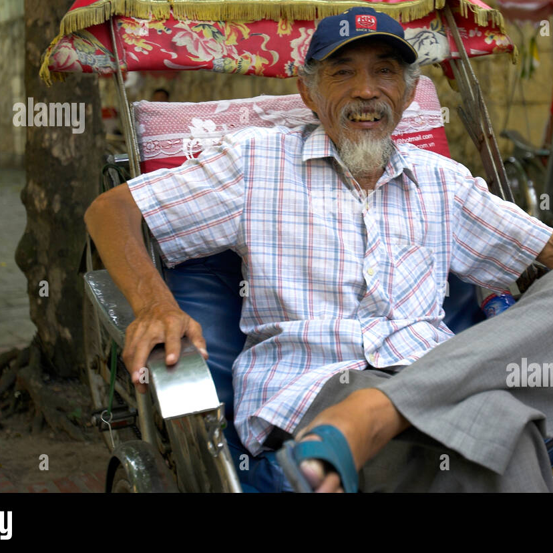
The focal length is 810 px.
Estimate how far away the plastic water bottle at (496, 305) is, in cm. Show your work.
Edges: (482, 311), (512, 295)
Real size ≈ 10.8 cm
Size in the image = √((512 − 482)² + (311 − 295)²) = 34 px
Distance from the camera = focal length × real size ÷ size in the image = 810 × 10.8 ÷ 34 = 257.3 cm
